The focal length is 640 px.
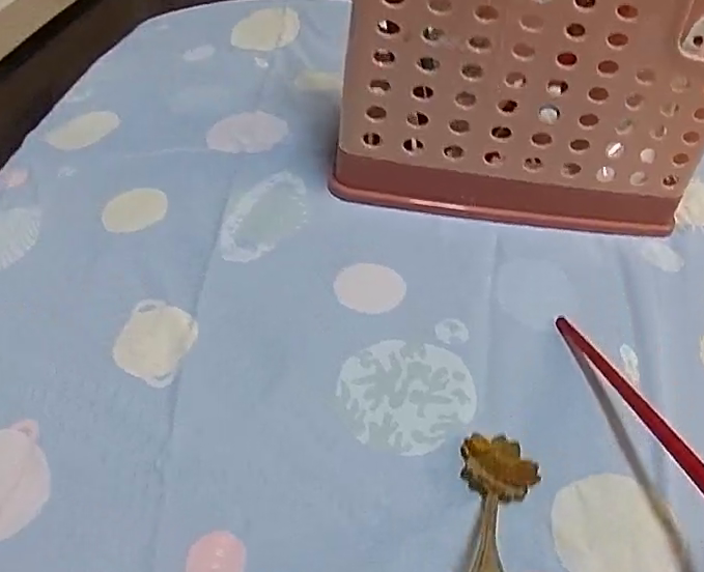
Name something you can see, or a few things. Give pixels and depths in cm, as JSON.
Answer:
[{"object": "gold spoon", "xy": [496, 494], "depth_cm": 19.5}]

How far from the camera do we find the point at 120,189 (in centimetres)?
31.3

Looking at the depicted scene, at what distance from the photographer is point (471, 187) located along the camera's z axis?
0.301m

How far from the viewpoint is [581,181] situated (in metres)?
0.293

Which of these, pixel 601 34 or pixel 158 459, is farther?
pixel 601 34

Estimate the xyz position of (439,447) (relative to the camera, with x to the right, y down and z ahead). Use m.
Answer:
(0.029, 0.054, 0.209)

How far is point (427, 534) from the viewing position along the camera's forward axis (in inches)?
7.33

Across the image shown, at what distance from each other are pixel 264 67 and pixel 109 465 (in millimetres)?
300

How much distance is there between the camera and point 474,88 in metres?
0.266

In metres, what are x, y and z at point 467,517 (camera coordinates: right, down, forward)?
(0.036, 0.073, 0.190)

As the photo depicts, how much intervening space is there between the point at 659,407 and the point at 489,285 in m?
0.089

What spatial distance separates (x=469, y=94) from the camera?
0.891 ft

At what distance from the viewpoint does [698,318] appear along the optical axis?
26.7 centimetres

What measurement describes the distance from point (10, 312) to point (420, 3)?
8.25 inches

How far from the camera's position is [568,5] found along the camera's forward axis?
0.233 meters

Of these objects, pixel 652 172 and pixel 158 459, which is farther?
pixel 652 172

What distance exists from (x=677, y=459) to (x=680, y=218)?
179 millimetres

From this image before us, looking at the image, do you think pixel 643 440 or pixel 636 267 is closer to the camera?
pixel 643 440
